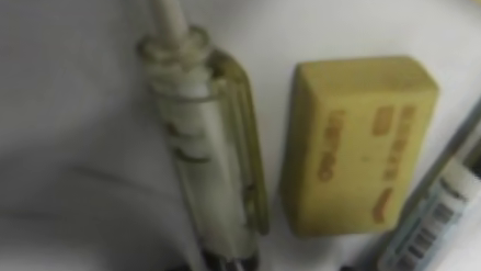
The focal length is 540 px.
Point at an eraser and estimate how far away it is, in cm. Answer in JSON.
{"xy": [356, 143], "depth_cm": 8.7}
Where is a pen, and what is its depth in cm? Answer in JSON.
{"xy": [216, 236], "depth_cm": 9.9}
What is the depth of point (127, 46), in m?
0.081
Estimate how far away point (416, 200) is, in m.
0.115
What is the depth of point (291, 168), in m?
0.098
